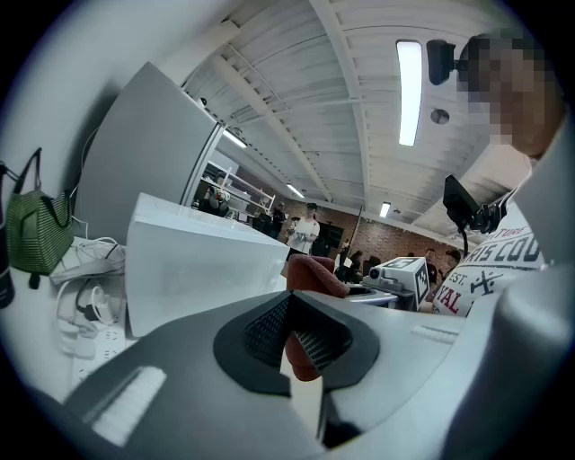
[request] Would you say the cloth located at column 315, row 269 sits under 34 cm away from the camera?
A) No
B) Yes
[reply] B)
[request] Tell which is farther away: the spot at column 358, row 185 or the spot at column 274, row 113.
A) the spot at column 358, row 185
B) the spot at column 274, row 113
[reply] A)
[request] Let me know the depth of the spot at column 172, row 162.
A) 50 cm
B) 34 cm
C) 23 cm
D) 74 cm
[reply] A)
